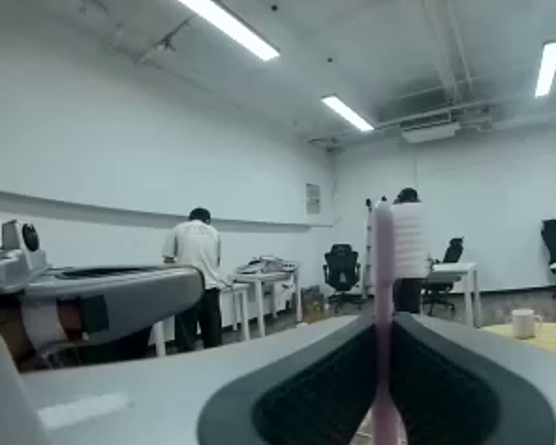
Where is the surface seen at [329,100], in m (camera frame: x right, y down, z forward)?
(0.530, -1.400, 3.051)

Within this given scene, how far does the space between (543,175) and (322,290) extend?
424.6 cm

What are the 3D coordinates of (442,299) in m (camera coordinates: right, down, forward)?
(2.220, 1.178, 3.509)

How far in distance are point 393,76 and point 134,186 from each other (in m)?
3.450

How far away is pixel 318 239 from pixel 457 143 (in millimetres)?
3027

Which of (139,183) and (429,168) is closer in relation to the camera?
(139,183)

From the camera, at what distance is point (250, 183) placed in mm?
4141

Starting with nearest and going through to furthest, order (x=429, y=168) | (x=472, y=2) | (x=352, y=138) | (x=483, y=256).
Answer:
1. (x=472, y=2)
2. (x=483, y=256)
3. (x=429, y=168)
4. (x=352, y=138)

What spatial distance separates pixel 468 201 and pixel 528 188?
3.314 feet

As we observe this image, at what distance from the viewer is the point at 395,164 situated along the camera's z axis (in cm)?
475.6

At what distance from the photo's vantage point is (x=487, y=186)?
3.589 m

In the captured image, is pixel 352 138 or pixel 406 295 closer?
pixel 406 295

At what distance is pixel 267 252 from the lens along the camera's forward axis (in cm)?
432.2

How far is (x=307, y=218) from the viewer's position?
4975 mm

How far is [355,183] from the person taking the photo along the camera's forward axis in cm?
530.1

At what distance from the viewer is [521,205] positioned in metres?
3.201

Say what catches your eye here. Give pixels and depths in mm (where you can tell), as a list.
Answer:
- pink toothbrush (382,348)
- cup (525,323): 708 mm

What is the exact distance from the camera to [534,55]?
93.16 inches
